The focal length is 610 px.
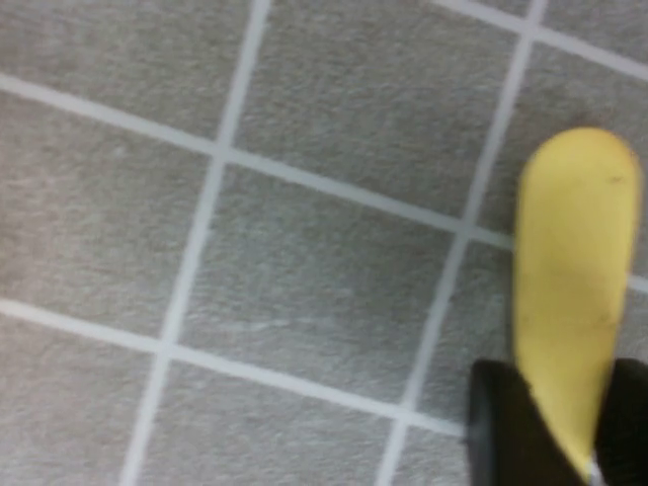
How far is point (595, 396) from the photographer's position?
116 mm

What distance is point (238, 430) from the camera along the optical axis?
0.431 feet

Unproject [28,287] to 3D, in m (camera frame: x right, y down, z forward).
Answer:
(-0.058, 0.007, 0.123)

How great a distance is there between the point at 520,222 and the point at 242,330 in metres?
0.06

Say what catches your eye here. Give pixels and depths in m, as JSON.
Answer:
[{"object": "knife", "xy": [572, 294], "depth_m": 0.116}]

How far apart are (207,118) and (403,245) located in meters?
0.05

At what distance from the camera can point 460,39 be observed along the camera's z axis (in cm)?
12.7

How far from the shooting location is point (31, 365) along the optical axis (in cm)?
12.5

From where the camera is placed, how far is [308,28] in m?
0.12

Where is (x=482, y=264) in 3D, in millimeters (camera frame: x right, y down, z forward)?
(35, 3, 133)

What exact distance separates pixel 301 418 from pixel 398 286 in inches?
1.40

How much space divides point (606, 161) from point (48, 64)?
0.351 ft

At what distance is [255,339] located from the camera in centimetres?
12.9

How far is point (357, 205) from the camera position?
0.422ft

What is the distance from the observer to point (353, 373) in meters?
0.13
